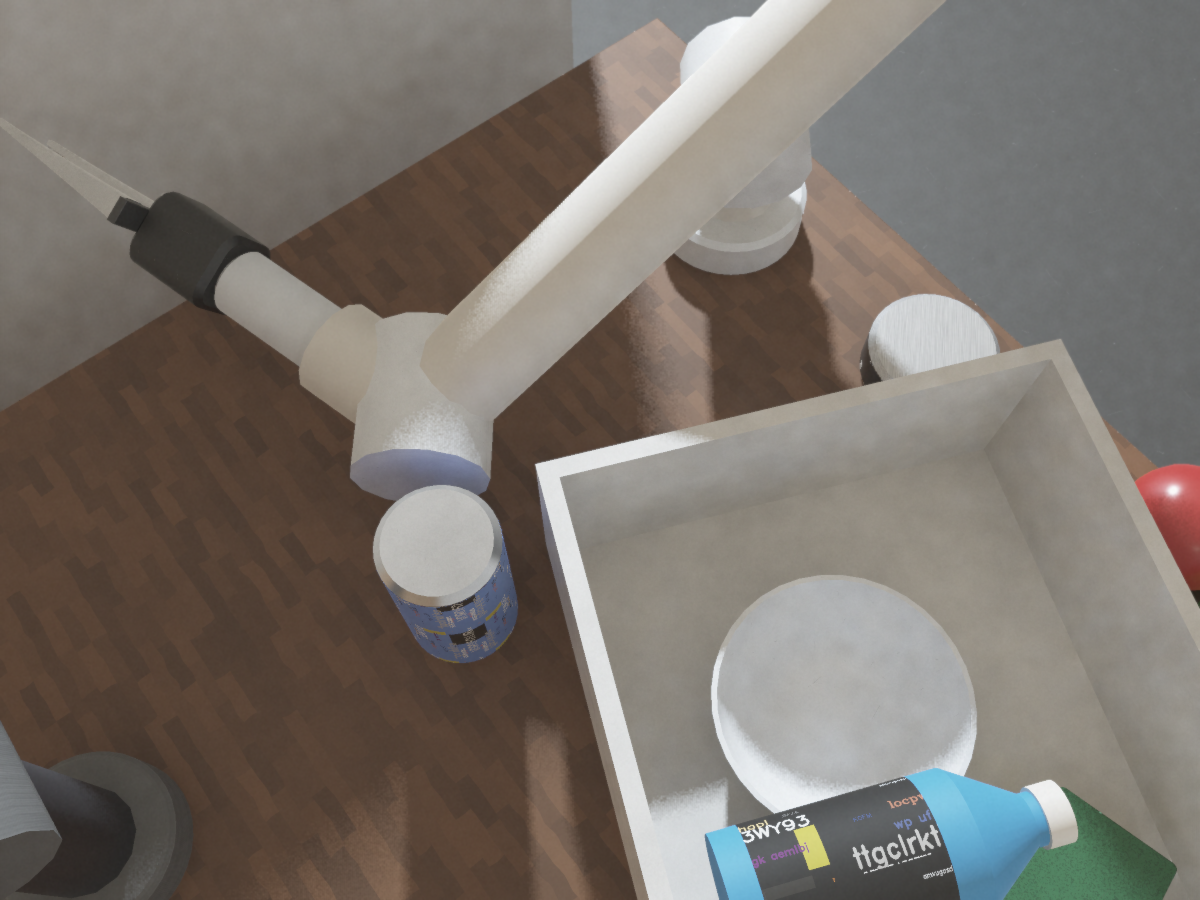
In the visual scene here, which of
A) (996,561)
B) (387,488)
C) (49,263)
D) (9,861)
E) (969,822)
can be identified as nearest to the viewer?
(9,861)

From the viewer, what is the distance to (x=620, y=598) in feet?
2.175

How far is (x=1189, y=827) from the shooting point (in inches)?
22.60

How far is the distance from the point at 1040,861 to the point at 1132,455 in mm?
278

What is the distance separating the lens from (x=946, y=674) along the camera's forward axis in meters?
0.608

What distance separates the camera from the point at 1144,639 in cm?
57.4

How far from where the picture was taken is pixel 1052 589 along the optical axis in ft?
2.163

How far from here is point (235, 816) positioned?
2.008 feet

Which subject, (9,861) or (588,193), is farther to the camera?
(588,193)

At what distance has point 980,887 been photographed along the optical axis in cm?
49.3

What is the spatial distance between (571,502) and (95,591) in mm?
306

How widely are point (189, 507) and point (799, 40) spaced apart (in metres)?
0.459

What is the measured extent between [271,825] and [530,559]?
211 mm

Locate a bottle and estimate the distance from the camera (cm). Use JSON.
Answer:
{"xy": [894, 842], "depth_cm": 49.6}

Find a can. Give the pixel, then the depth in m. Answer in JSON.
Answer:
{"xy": [448, 572], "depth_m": 0.545}

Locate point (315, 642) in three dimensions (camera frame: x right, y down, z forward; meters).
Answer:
(-0.171, 0.116, 0.655)

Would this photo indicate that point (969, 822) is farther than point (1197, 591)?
No

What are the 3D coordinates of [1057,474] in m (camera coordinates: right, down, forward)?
(0.262, 0.014, 0.622)

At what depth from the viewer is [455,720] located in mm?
635
